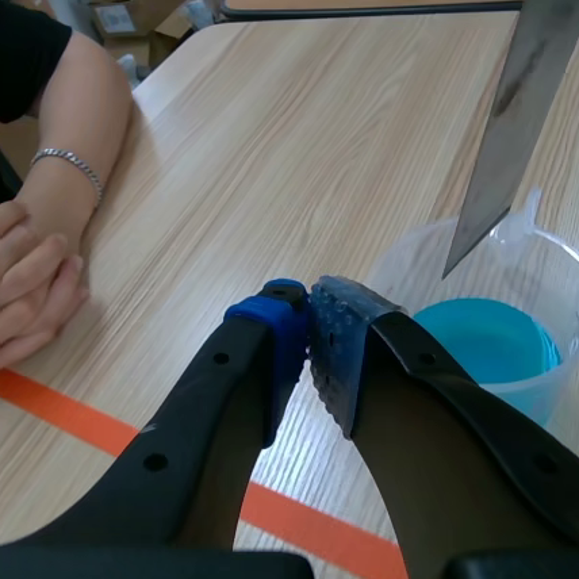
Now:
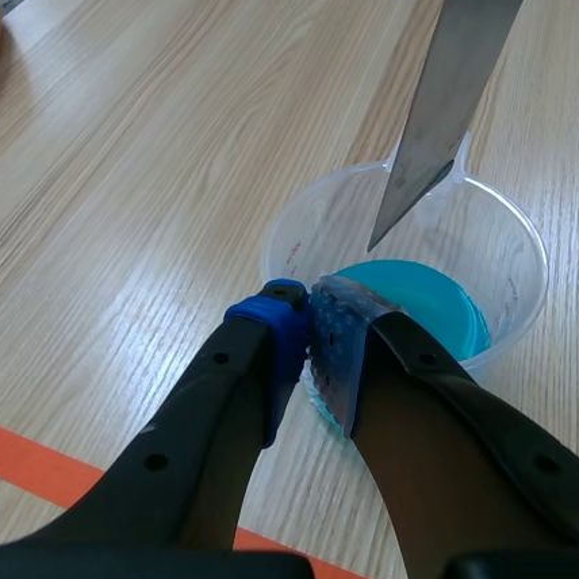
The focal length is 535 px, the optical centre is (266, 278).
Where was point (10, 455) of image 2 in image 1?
hidden
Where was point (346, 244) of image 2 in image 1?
[433, 285]
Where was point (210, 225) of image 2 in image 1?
[313, 268]
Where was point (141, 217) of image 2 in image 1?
[254, 261]
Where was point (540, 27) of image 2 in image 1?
out of view
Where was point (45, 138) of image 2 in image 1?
[171, 195]
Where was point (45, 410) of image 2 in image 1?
hidden
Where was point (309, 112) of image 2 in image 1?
[398, 167]
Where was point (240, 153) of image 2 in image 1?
[337, 205]
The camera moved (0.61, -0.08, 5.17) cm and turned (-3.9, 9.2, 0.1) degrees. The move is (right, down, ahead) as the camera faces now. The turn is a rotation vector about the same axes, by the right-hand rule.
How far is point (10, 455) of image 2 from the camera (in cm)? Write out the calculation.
In image 1: hidden, so can't triangulate
Depth: about 24.6 cm
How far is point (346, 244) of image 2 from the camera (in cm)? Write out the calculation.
In image 1: (433, 285)
Lens distortion: small
Corrected for the turn = (433, 285) rotated by (3.9, -9.2, -0.1) degrees = (343, 249)
Parallax in y = 249 - 244 = 5 px, too small to triangulate
Depth: about 23.3 cm
